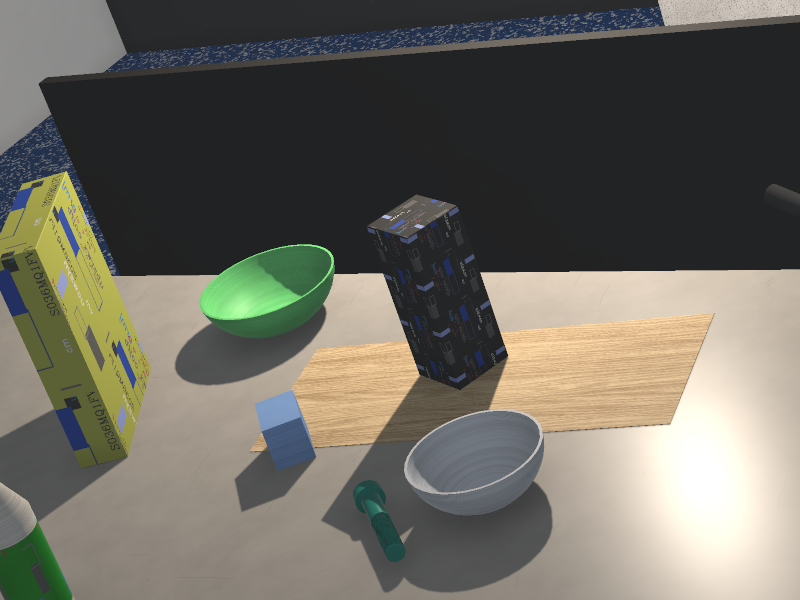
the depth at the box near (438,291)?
Roughly 2.19 metres.

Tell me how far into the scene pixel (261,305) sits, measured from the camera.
Roughly 2.55 metres.

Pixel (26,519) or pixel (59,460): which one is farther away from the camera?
Pixel (59,460).

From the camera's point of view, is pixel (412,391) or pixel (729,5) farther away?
Pixel (729,5).

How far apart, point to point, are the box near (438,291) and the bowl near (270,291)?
Roughly 0.42 metres.

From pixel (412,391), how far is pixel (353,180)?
Roughly 0.62 metres.

